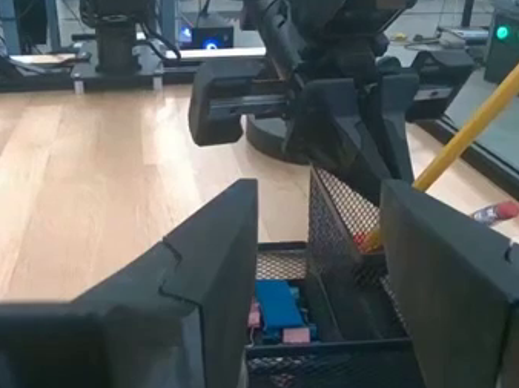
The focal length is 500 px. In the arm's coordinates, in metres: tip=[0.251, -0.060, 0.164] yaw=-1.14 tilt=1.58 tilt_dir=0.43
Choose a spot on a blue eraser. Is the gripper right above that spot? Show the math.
Blue eraser: pixel (278, 307)
Going straight down, the gripper lands: below the picture
Offset right in the picture ≈ -0.004 m
Offset up in the picture ≈ 0.150 m
Picture right, in the arm's axes = (cos(yaw), sin(yaw)) = (cos(-1.14), sin(-1.14)) = (0.418, -0.909)
Picture up, in the arm's axes = (-sin(yaw), cos(yaw)) = (0.909, 0.418)
Move = offset right × picture right + offset up × picture up = -0.004 × (0.418, -0.909) + 0.150 × (0.909, 0.418) = (0.135, 0.066) m
Target = tip + move = (0.251, -0.060) + (0.135, 0.066) = (0.386, 0.006) m
Distance to move = √(0.135² + 0.066²) = 0.150 m
Lined up (within 0.02 m)? 0.150 ≥ 0.02, so no
